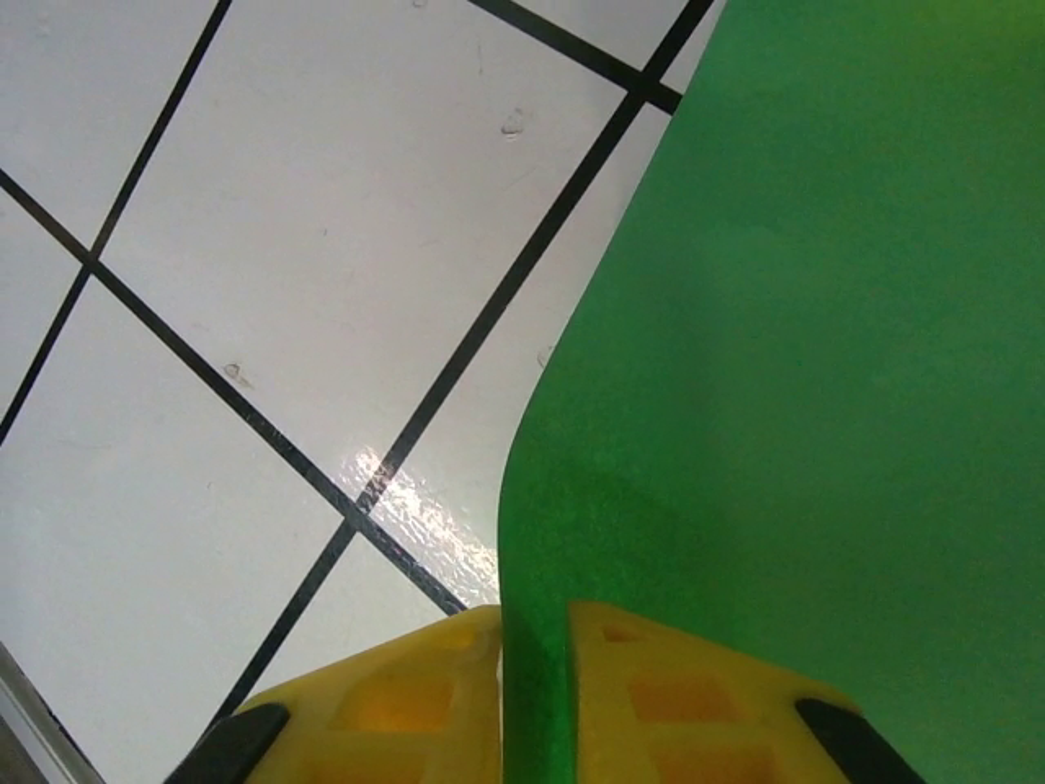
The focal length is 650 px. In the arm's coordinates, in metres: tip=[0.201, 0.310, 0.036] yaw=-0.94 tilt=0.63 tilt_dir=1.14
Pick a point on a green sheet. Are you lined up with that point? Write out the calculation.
Green sheet: pixel (778, 453)
Going straight down, the gripper lands at: (577, 602)
Offset right in the image: about 0.035 m
Offset up in the image: about 0.025 m
Image right, in the arm's axes = (cos(yaw), sin(yaw)) = (cos(-0.94), sin(-0.94)) = (0.590, -0.808)
Image up, in the arm's axes = (-sin(yaw), cos(yaw)) = (0.808, 0.590)
Move = offset right * image right + offset up * image up = 0.035 * (0.590, -0.808) + 0.025 * (0.808, 0.590) = (0.041, -0.014) m
Goal = tip + move = (0.201, 0.310) + (0.041, -0.014) = (0.242, 0.296) m
Distance to move = sqrt(0.041^2 + (-0.014)^2) = 0.043 m
Lined up (within 0.02 m)? 0.043 >= 0.02, so no
